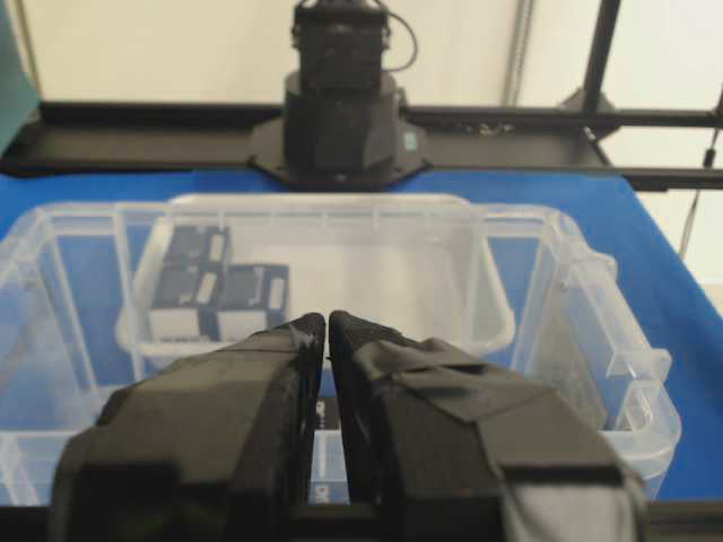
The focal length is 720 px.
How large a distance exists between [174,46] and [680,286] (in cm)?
104.9

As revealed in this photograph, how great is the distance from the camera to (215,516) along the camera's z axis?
0.055 meters

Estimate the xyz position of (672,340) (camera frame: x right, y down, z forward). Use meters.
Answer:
(0.231, 0.053, 0.511)

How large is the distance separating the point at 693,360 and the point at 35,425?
418 mm

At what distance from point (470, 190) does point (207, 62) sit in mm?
801

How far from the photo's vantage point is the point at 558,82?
137.9 cm

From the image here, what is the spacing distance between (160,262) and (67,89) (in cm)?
111.5

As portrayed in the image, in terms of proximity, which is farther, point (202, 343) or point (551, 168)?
point (551, 168)

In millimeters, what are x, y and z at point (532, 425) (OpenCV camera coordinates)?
(17, 15, 66)

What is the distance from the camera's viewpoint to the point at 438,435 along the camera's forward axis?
0.214 ft

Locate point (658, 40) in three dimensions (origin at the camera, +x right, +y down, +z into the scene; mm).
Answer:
(585, -428, 1352)

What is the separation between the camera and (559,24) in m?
1.317

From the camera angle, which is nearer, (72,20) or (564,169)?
(564,169)

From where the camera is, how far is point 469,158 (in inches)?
30.47

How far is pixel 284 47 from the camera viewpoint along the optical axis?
4.356ft

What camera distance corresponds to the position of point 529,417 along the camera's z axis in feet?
0.223

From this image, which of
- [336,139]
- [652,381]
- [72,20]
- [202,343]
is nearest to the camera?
[652,381]

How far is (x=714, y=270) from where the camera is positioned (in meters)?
1.515

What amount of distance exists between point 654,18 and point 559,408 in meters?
1.460

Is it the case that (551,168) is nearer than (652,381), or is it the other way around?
(652,381)

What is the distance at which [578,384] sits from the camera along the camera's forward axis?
0.346 meters

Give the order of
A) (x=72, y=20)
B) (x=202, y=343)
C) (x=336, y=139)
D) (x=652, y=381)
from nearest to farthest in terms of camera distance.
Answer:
(x=652, y=381)
(x=202, y=343)
(x=336, y=139)
(x=72, y=20)

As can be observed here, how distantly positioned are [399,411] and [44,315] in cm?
34.9
